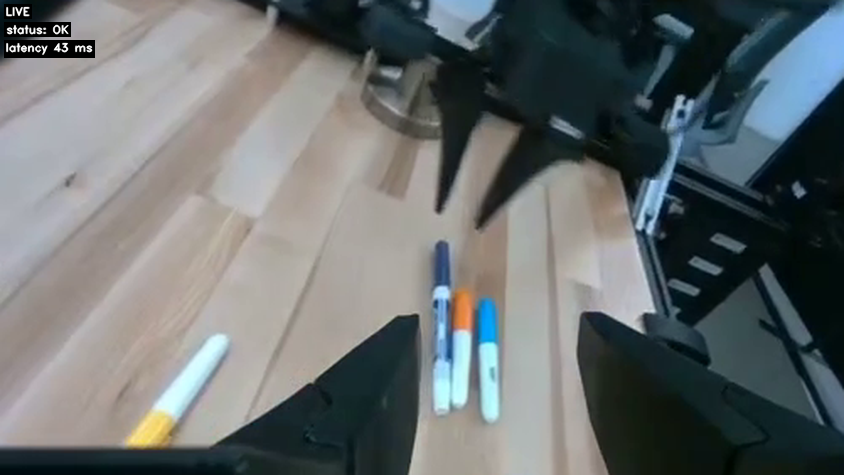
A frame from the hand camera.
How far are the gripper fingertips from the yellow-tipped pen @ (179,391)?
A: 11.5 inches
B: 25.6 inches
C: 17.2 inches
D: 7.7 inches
D
